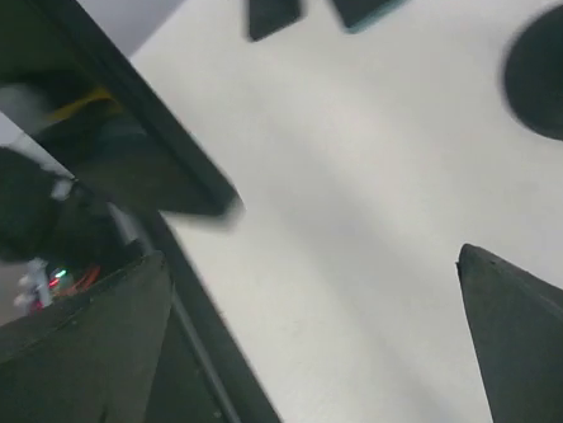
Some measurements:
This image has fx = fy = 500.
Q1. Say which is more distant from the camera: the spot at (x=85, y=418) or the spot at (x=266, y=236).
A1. spot at (x=266, y=236)

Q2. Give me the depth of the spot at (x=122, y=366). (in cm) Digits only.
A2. 11.4

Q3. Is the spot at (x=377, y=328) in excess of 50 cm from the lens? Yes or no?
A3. No

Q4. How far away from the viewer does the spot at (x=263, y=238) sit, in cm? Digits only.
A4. 41.7

